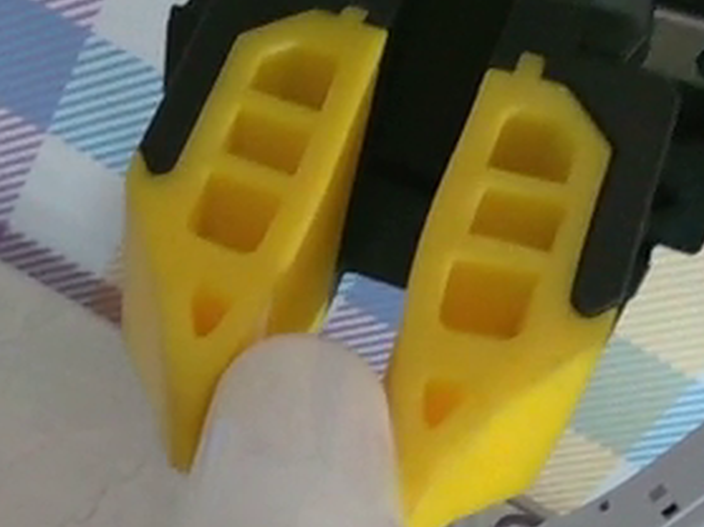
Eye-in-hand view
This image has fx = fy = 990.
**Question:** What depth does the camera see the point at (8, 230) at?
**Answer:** Relative to the camera, the point at (8, 230) sits at a depth of 78.9 centimetres.

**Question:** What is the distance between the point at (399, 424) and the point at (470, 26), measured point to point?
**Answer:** The distance from the point at (399, 424) to the point at (470, 26) is 7.2 centimetres.

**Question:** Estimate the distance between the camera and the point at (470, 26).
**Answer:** The distance from the camera to the point at (470, 26) is 15.9 centimetres.

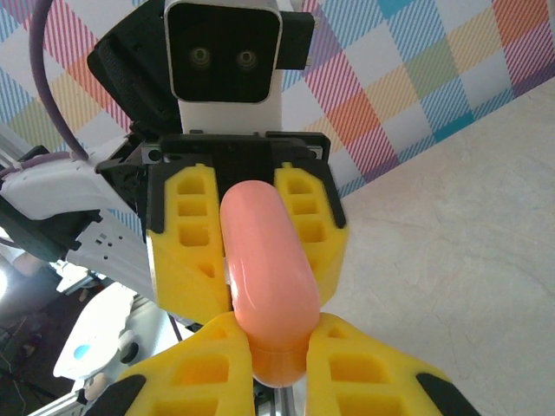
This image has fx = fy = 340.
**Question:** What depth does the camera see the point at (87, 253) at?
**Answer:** Relative to the camera, the point at (87, 253) sits at a depth of 43.3 centimetres.

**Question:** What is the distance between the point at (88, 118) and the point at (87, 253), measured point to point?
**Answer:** The distance from the point at (88, 118) to the point at (87, 253) is 34.5 centimetres.

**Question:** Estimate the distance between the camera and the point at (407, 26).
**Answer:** The distance from the camera to the point at (407, 26) is 61.7 centimetres.

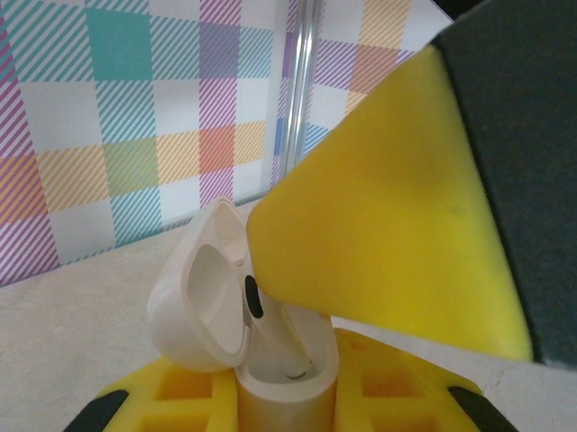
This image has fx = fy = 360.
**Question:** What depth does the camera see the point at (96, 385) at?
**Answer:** Relative to the camera, the point at (96, 385) sits at a depth of 35.8 centimetres.

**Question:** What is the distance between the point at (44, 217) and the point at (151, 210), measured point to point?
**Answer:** The distance from the point at (44, 217) to the point at (151, 210) is 16.9 centimetres.

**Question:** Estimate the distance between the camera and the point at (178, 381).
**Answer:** The distance from the camera to the point at (178, 381) is 6.7 centimetres.

